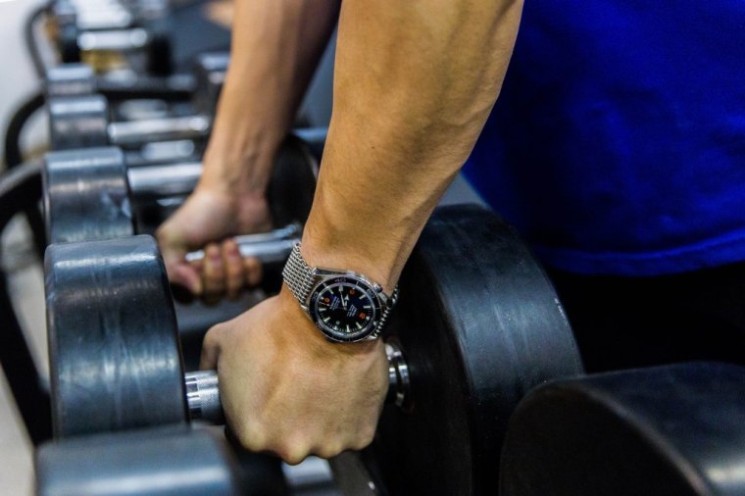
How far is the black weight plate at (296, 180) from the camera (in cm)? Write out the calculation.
Edge pixels: (298, 137), (277, 227)
Real size ≈ 11.0 cm
Apparent size = √((298 - 277)² + (227 - 137)²) = 92 px
Focal length ≈ 850 px
Distance from the camera = focal length × real size / apparent size = 850 × 11.0 / 92 = 101.6 cm
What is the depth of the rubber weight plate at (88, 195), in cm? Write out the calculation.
Edge pixels: (87, 148), (87, 241)
Real size ≈ 8.7 cm
Apparent size = 241 - 148 = 93 px
Distance from the camera = focal length × real size / apparent size = 850 × 8.7 / 93 = 79.5 cm
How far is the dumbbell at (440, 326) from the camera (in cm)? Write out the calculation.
Edge pixels: (50, 349), (579, 353)
Real size ≈ 38.3 cm
Apparent size = √((579 - 50)² + (353 - 349)²) = 529 px
Distance from the camera = focal length × real size / apparent size = 850 × 38.3 / 529 = 61.5 cm
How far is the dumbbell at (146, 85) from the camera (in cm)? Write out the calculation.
Edge pixels: (45, 90), (225, 76)
Real size ≈ 30.7 cm
Apparent size = √((225 - 45)² + (90 - 76)²) = 181 px
Distance from the camera = focal length × real size / apparent size = 850 × 30.7 / 181 = 144.2 cm
